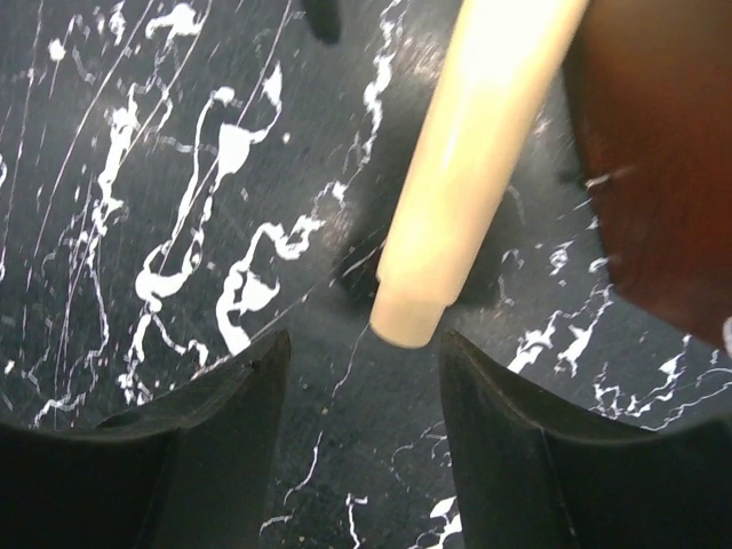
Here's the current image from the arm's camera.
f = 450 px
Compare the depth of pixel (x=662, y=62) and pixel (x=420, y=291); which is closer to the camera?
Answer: pixel (x=662, y=62)
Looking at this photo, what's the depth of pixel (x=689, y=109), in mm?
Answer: 95
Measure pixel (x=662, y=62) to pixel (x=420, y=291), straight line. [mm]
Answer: 89
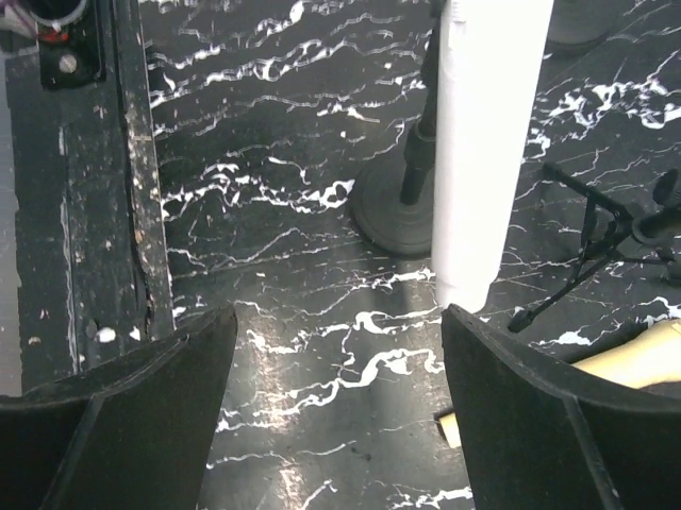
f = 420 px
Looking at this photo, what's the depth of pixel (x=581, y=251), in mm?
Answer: 364
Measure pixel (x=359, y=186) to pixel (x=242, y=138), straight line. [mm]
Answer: 133
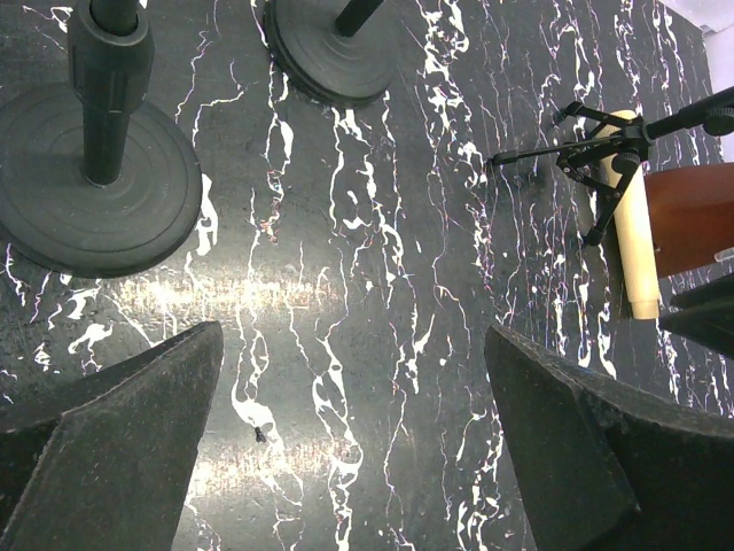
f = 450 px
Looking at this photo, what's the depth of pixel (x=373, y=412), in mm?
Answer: 325
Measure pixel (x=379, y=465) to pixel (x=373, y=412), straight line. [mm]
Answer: 38
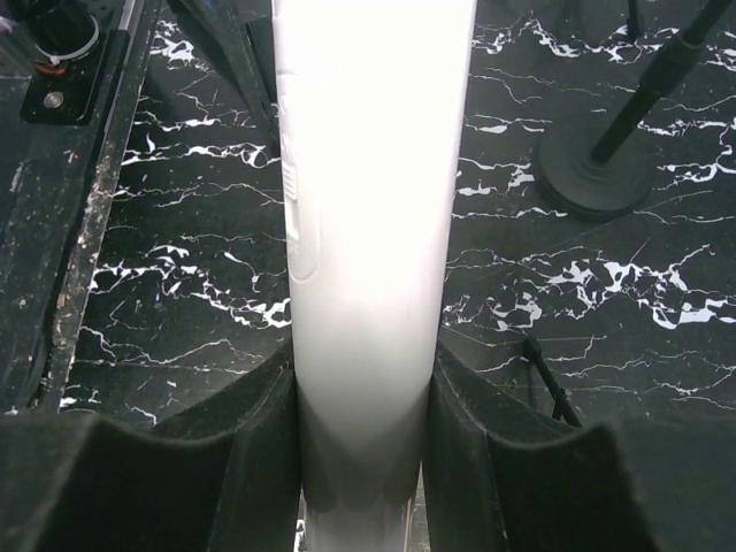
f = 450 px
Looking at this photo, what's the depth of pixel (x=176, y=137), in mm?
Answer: 445
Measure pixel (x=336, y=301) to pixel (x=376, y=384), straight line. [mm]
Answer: 21
